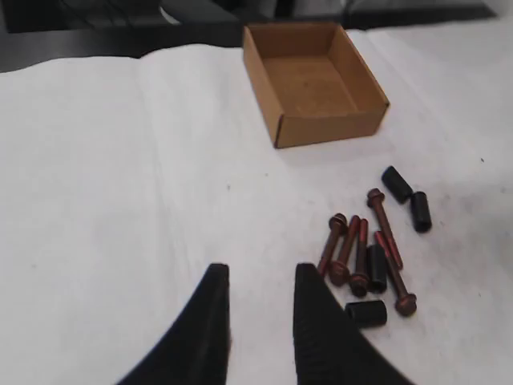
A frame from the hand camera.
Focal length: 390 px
In this picture, how far from the camera is the box at pixel column 329, row 126?
Answer: 420 millimetres
Now find how far the bolts at pixel column 361, row 249 is from the box at pixel column 329, row 126.
Answer: 139 millimetres
How wide must the gripper open to fit around the box at pixel column 329, row 126?
Answer: 139 millimetres
